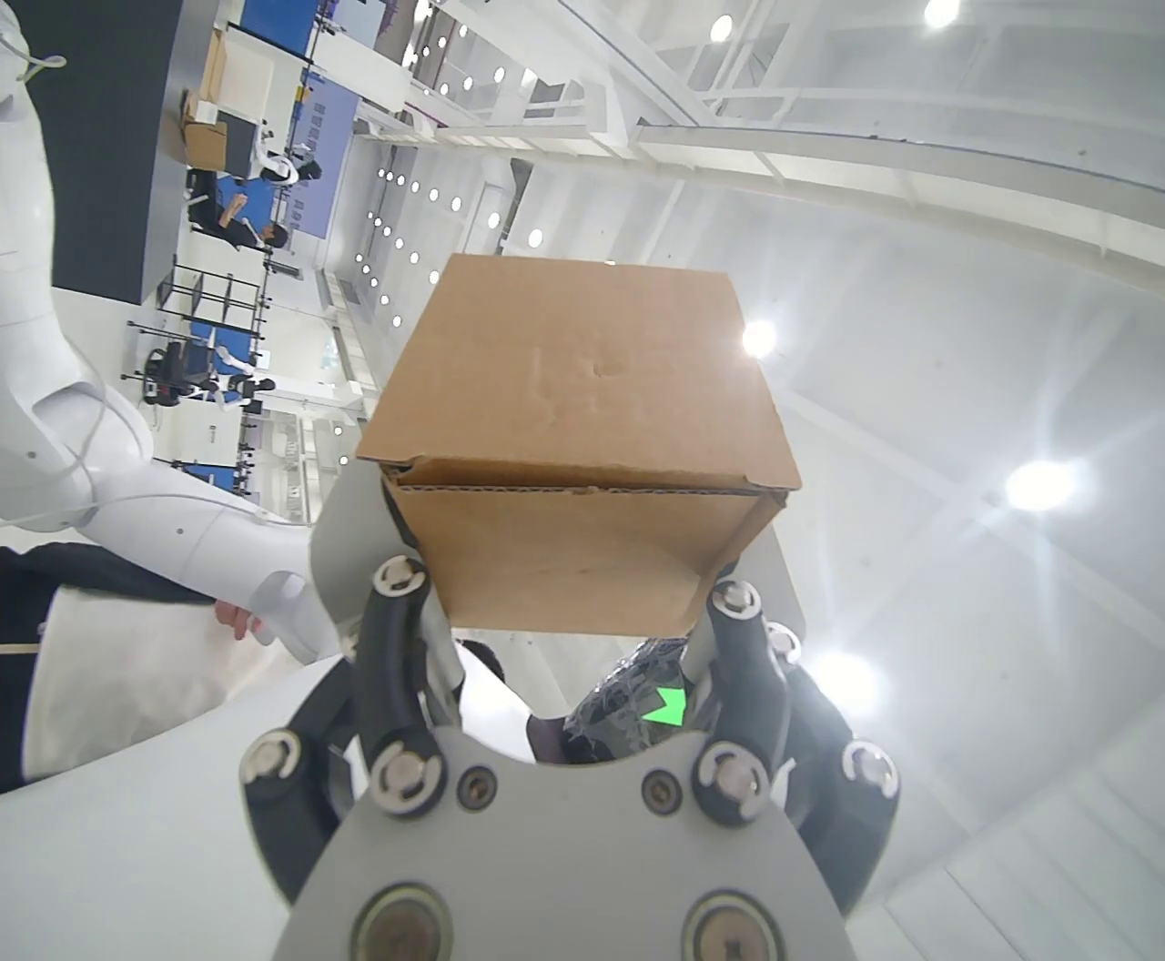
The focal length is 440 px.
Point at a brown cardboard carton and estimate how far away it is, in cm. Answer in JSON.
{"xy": [576, 439], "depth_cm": 8.1}
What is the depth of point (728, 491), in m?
0.080
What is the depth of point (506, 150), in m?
6.587
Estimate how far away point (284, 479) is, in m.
6.889
